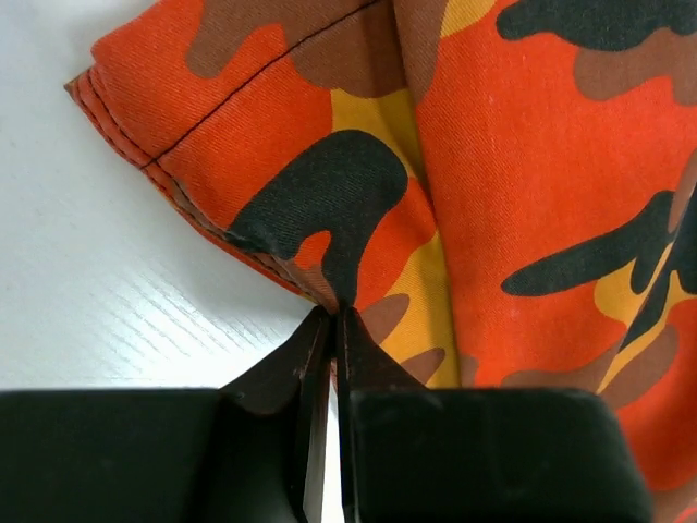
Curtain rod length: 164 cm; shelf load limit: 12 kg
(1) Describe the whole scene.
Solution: A pair of dark gripper jaws at the bottom of the view meets the edge of a piece of fabric. The fabric has a camouflage pattern in orange, brown, yellow and dark green, with stitched seams along one end. It lies on a pale, smooth surface.
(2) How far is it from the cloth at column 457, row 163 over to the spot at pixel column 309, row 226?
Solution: 0.047 m
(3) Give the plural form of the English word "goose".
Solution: The plural of "goose" is "geese".
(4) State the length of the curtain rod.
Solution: The curtain rod is 164 cm long.
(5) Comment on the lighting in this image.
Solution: The scene is brightly lit, with a soft glare on the pale surface at the left.
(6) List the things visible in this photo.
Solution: Camouflage-patterned fabric, dark gripper jaws, pale surface
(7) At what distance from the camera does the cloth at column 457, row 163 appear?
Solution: 0.125 m
